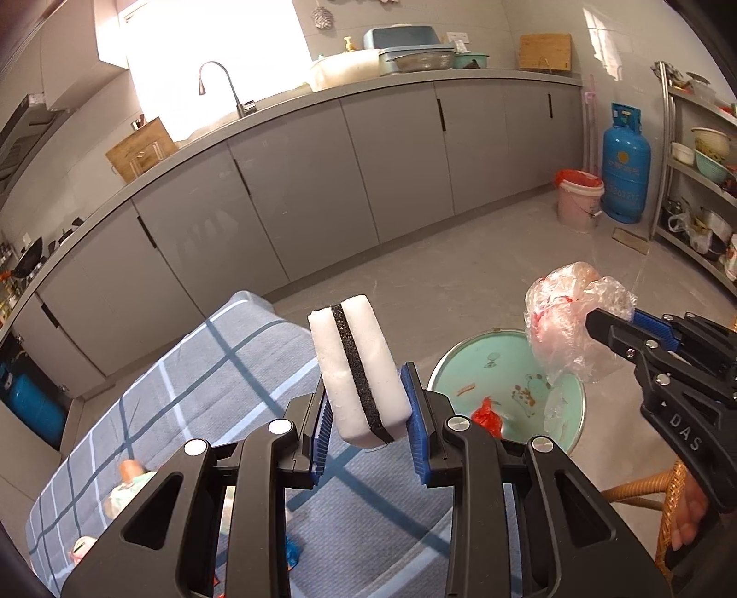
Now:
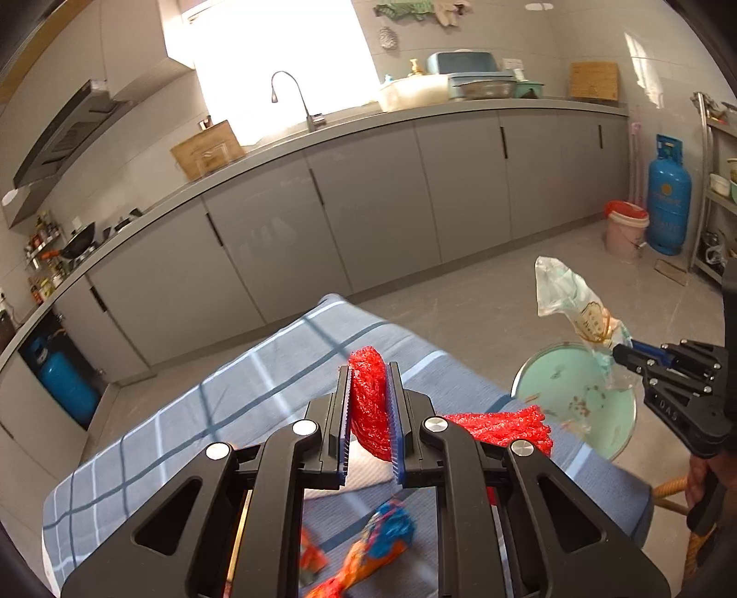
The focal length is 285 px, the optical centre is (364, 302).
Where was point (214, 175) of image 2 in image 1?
[144, 176]
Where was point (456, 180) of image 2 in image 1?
[389, 156]
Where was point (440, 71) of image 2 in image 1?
[375, 47]
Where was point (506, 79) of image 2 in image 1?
[444, 51]
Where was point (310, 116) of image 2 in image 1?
[240, 104]
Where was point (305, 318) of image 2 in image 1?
[208, 321]
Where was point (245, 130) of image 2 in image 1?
[176, 125]
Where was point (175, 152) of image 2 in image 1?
[110, 156]
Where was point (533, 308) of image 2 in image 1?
[479, 284]
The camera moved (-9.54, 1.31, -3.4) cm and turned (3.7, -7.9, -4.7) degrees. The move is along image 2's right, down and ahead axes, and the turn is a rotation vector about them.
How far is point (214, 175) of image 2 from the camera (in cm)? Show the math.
Same point in image 1: (144, 176)
Lens distortion: too large to triangulate
Depth ≈ 86.4 cm
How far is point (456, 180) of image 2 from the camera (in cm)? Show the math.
Same point in image 1: (389, 156)
Lens distortion: too large to triangulate
Depth ≈ 105.8 cm
